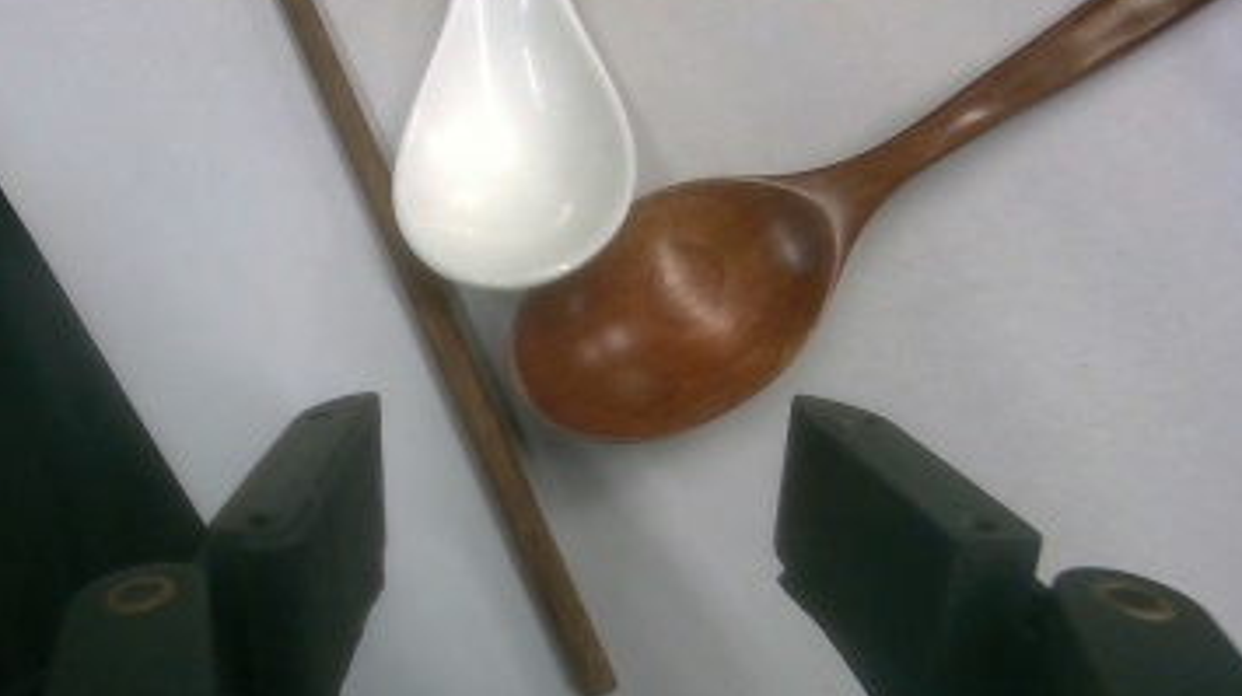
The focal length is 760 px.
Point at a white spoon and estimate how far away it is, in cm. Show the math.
Pixel: (512, 190)
Endpoints: (407, 132), (627, 132)
Size in pixels = 627 − 407 = 220 px
Physical size ≈ 4.0 cm
Distance from the camera = focal length × physical size ÷ size in pixels = 760 × 4.0 ÷ 220 = 13.8 cm
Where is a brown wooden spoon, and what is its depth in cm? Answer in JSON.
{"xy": [652, 341], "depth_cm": 12.5}
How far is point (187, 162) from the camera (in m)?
0.15
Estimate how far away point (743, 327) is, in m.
0.13
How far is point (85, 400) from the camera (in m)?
0.17
